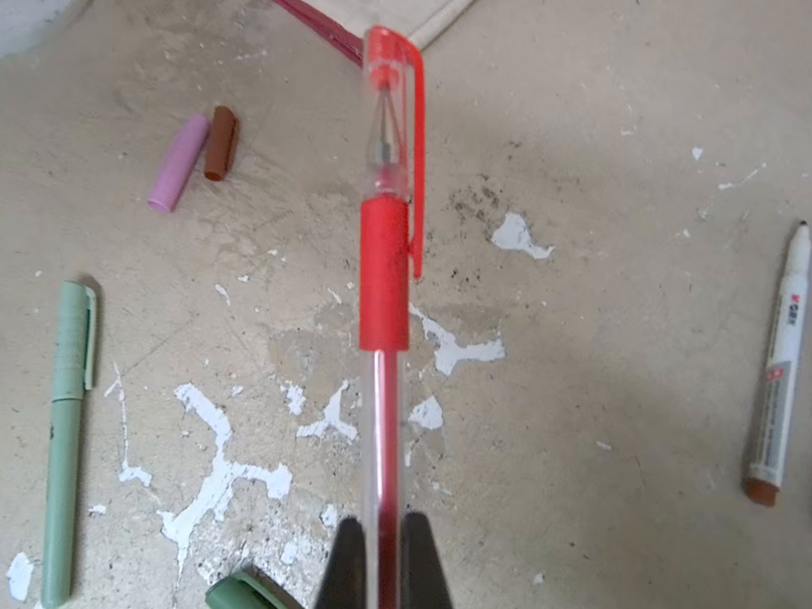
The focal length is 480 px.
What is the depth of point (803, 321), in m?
0.227
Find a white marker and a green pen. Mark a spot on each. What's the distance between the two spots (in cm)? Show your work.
White marker: pixel (784, 352), depth ≈ 21.4 cm
Green pen: pixel (75, 355), depth ≈ 23.4 cm
Gap across the image ≈ 32.8 cm
Depth gap = 23.4 - 21.4 = 2.0 cm
Distance = sqrt(gap across the image^2 + depth gap^2) = sqrt(32.8^2 + 2.0^2) = 32.9 cm
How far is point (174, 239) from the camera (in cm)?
26.4
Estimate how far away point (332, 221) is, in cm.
26.1
